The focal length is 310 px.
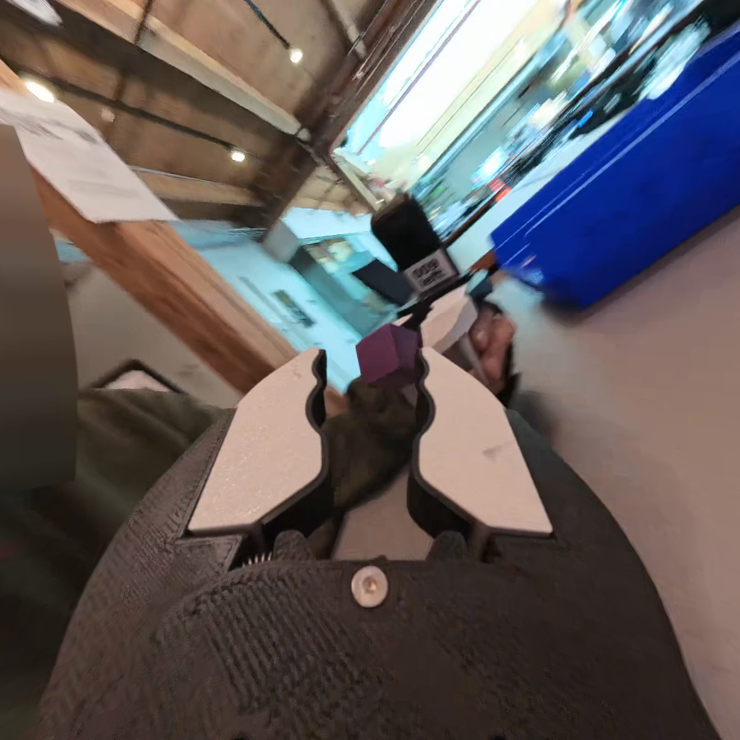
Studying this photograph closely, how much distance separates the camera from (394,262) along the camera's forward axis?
0.922 ft

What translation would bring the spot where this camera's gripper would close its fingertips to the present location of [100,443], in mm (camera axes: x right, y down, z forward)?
(-284, 86, 183)

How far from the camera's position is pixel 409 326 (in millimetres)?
225

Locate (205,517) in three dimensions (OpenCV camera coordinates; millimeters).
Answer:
(-34, 30, 64)

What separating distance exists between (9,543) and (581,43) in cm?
672.7

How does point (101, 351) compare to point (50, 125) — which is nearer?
point (50, 125)

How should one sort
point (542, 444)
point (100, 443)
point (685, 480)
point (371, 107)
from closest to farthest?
1. point (542, 444)
2. point (685, 480)
3. point (100, 443)
4. point (371, 107)

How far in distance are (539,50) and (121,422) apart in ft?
21.86

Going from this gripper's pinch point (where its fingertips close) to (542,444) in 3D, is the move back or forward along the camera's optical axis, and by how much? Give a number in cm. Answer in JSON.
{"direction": "back", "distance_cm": 6.4}

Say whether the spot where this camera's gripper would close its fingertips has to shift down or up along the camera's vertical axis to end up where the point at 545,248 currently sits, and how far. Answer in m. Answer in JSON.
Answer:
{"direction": "up", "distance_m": 0.108}

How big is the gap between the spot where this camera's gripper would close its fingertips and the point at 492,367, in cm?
9.2

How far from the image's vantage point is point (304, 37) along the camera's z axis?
137.34 inches

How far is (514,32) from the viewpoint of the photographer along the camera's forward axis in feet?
14.44

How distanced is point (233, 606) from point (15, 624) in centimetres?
31.0

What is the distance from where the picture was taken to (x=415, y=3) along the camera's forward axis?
3757 mm

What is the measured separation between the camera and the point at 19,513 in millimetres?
257

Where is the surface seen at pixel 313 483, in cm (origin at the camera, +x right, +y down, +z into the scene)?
(-1.3, 2.6, 7.1)

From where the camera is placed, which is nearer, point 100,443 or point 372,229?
point 372,229

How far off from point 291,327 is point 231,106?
8.692ft

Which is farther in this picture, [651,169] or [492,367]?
[651,169]

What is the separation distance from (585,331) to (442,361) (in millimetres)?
252

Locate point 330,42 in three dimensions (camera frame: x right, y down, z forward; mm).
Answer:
(-485, -4025, 3812)

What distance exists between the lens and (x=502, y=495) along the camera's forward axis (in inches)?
2.69

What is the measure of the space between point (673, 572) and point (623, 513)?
1.22 inches

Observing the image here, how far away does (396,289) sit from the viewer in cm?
144.0

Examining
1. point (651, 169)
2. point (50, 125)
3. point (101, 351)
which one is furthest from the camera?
point (101, 351)

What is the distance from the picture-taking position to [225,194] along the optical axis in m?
4.31
